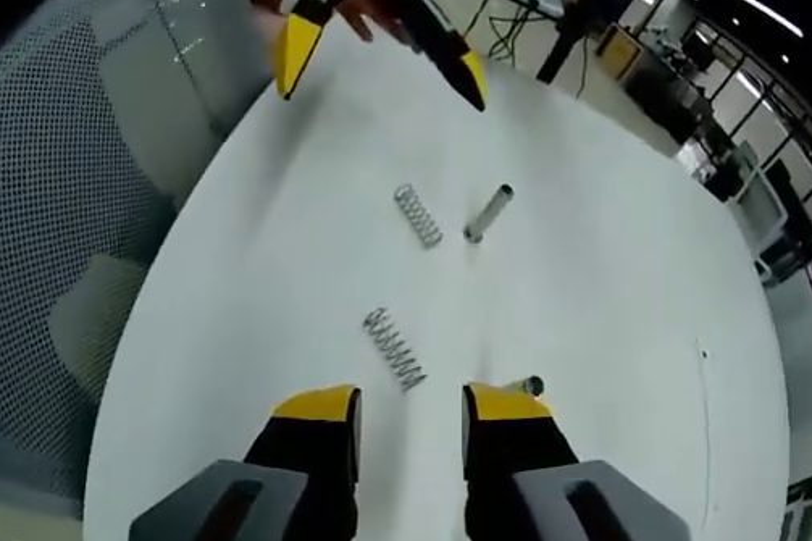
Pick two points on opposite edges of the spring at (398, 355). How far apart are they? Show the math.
True size ≈ 5.2 cm
Endpoints: (372, 313), (416, 385)
Size in the image = √((416 - 372)² + (385 - 313)²) = 84 px
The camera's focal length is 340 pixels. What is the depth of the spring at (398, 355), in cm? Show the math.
Depth = focal length × true size / size in the image = 340 × 5.2 / 84 = 21.0 cm
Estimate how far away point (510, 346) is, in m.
0.23
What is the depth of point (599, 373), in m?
0.23
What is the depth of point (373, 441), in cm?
16.7
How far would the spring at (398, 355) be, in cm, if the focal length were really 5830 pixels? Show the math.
Depth = focal length × true size / size in the image = 5830 × 5.2 / 84 = 360.9 cm
